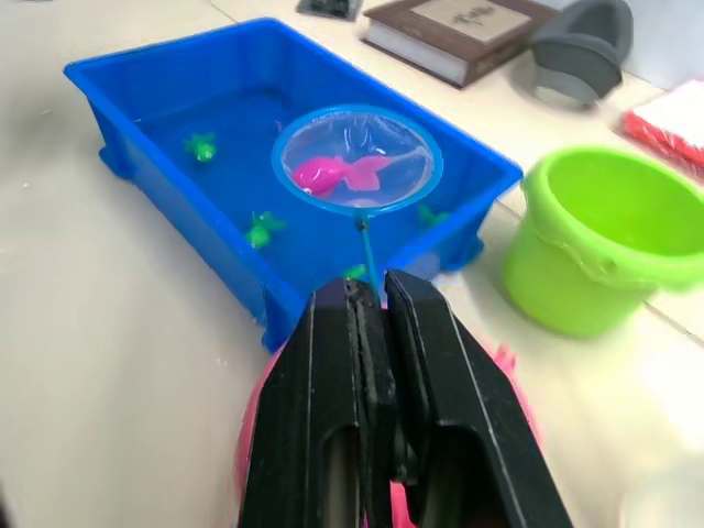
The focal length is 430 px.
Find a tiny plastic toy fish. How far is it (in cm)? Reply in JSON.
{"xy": [265, 224], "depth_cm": 31.3}
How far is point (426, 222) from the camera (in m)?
0.34
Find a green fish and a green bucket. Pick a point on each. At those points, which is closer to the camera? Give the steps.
Green fish: pixel (201, 145), depth ~ 36.1 cm
Green bucket: pixel (595, 187), depth ~ 28.8 cm
Compare the depths: 28.8 < 36.1
Closer: green bucket
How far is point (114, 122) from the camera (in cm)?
28.8
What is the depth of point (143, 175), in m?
0.32
